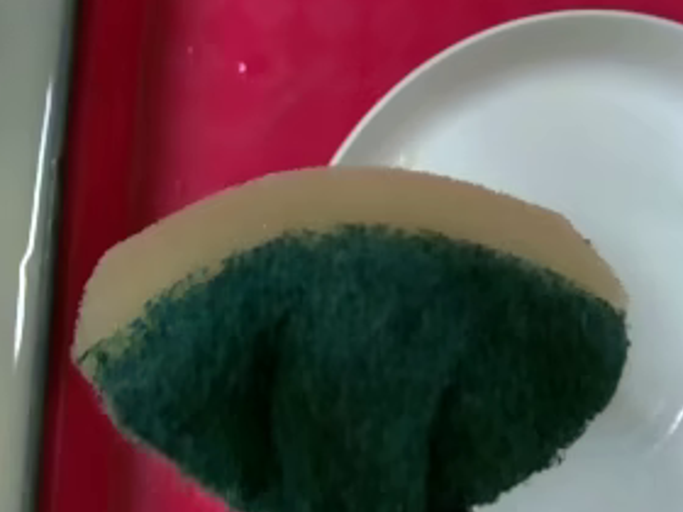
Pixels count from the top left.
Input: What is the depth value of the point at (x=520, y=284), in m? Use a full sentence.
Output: The z-distance from the camera to the point at (x=520, y=284) is 0.08 m.
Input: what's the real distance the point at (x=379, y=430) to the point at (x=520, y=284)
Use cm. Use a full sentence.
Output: From the point at (x=379, y=430) to the point at (x=520, y=284) it is 2 cm.
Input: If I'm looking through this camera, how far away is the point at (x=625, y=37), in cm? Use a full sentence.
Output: From where the picture was taken, the point at (x=625, y=37) is about 22 cm away.
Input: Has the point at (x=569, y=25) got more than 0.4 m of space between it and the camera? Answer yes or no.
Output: no
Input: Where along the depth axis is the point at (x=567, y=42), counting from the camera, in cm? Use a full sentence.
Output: The distance from the camera to the point at (x=567, y=42) is 21 cm.
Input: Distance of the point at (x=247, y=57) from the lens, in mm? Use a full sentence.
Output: Seen from the camera, the point at (x=247, y=57) lies at a depth of 206 mm.
